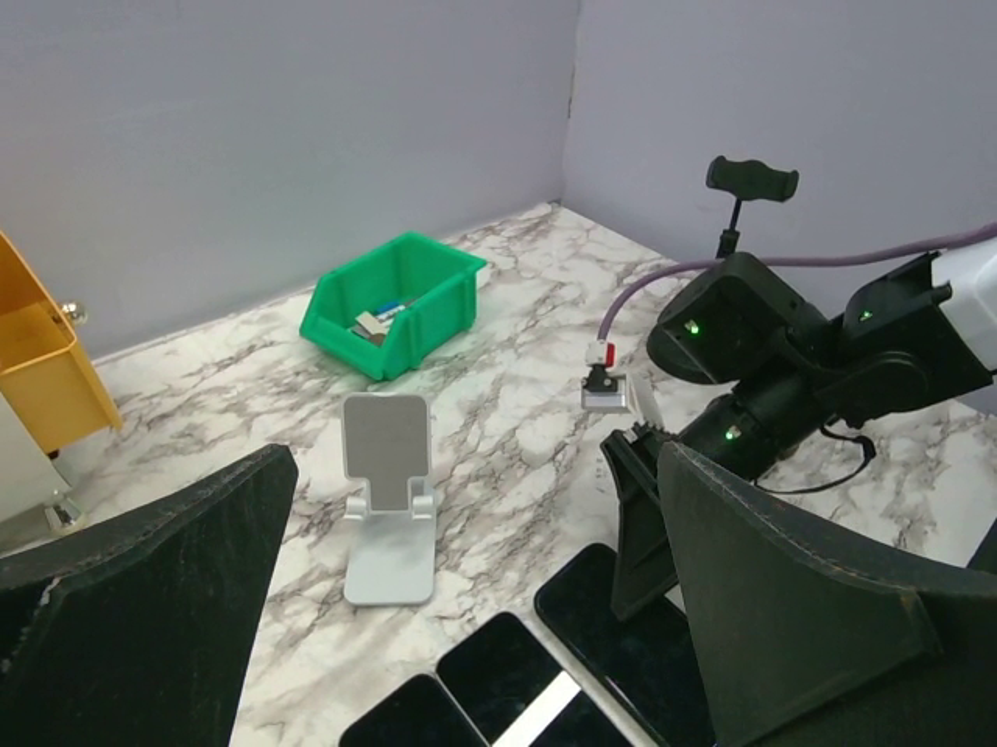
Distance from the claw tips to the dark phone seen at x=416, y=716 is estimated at 30.8 cm.
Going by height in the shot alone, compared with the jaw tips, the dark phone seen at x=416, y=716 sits lower.
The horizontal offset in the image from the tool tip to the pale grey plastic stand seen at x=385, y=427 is 8.0 cm left.
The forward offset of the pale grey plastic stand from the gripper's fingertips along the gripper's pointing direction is 18.1 cm.
